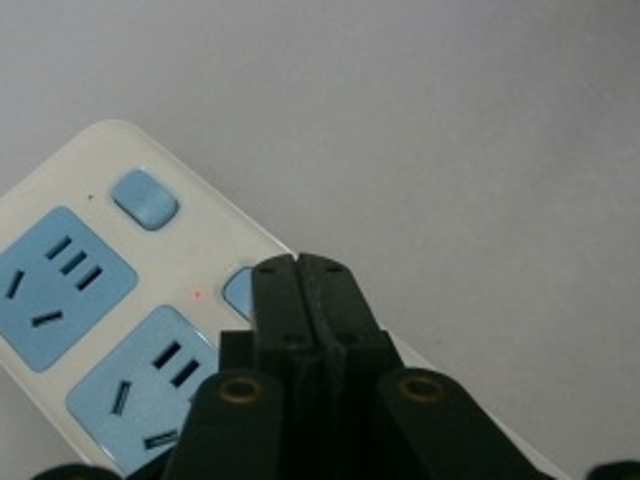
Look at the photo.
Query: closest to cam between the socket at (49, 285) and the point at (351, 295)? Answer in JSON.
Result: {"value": "point at (351, 295)"}
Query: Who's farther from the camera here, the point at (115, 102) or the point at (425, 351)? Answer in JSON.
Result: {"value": "point at (115, 102)"}
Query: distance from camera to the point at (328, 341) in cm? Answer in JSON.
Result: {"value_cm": 8.2}
